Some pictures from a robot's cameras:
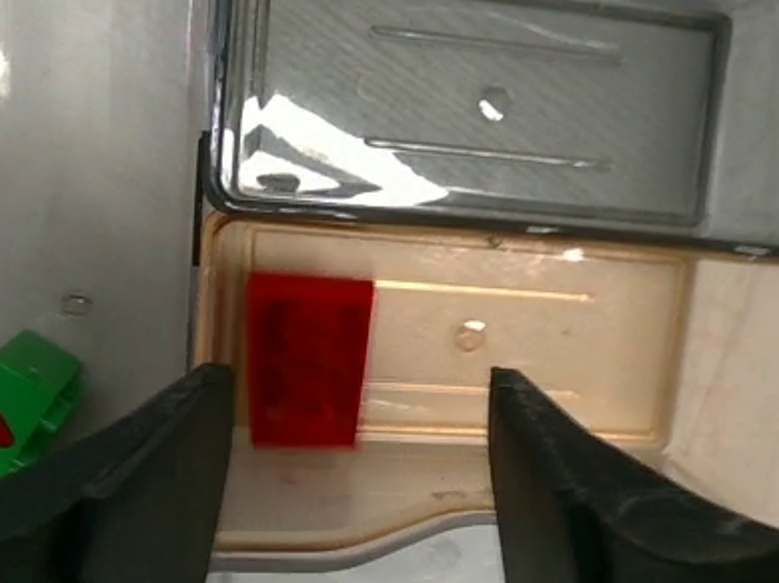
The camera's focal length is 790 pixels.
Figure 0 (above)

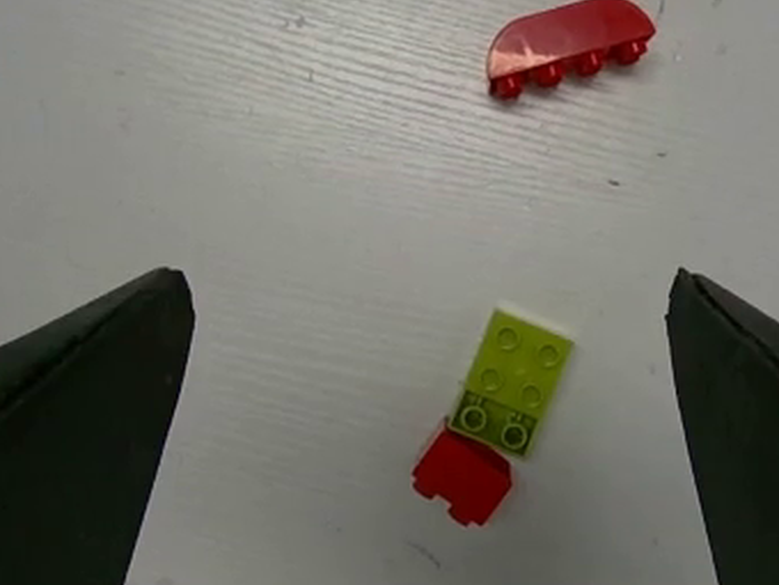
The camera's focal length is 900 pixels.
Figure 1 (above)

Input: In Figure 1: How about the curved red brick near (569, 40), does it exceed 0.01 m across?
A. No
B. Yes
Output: B. Yes
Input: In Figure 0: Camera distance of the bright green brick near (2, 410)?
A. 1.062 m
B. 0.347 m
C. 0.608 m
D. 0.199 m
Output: D. 0.199 m
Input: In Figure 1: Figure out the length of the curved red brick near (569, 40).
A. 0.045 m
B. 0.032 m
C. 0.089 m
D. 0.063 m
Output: D. 0.063 m
